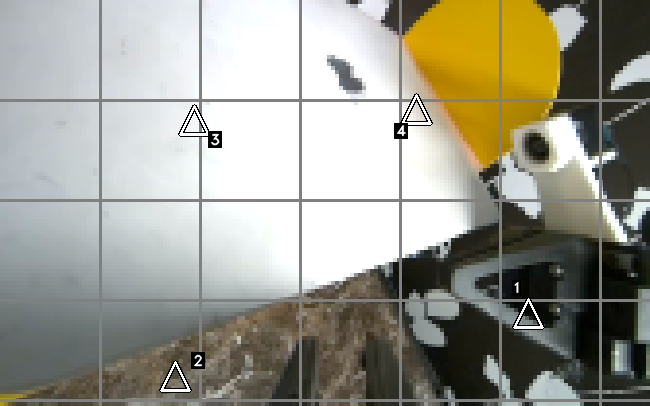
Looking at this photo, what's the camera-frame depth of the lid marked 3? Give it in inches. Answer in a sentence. The lid marked 3 has a depth from the camera of 4 inches.
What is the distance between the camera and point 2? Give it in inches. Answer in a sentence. The range from the camera to point 2 is 17 inches.
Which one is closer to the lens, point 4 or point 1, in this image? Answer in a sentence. Of the two, point 4 and point 1, the one nearest the camera is point 1.
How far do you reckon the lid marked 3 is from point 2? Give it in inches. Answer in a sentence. The real-world distance between the lid marked 3 and point 2 is approximately 18 inches.
